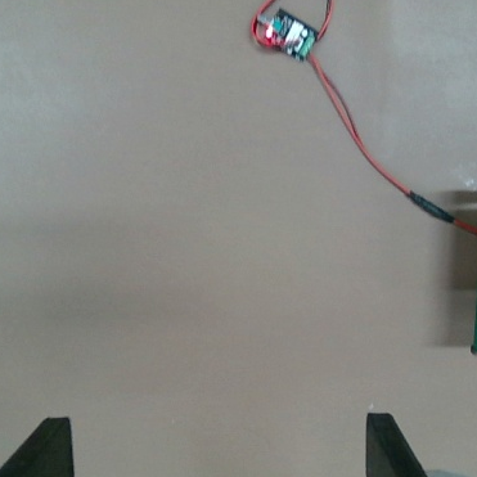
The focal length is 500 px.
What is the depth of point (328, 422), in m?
0.62
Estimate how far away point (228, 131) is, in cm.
55.4
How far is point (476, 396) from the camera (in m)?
0.61
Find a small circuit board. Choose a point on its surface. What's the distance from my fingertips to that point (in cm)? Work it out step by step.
Where the fingertips would meet: pixel (222, 426), depth ≈ 16.4 cm
Small circuit board: pixel (288, 32), depth ≈ 52.1 cm
Ahead = object depth - fingertip depth = 52.1 - 16.4 = 35.7 cm
Right of the fingertips ≈ 4.7 cm
Down from the fingertips ≈ -27.8 cm
Distance = √(ahead² + right² + down²) = √(35.7² + 4.7² + (-27.8)²) = 45.5 cm
